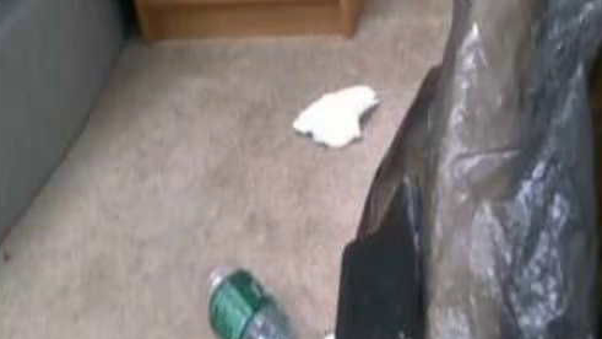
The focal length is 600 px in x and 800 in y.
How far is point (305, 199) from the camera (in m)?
0.764
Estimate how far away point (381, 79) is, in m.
0.944
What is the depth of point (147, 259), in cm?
71.4
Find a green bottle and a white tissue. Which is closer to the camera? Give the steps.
Green bottle: pixel (250, 324), depth ≈ 57.0 cm
White tissue: pixel (335, 114), depth ≈ 86.7 cm
Comparison: 57.0 < 86.7
Closer: green bottle
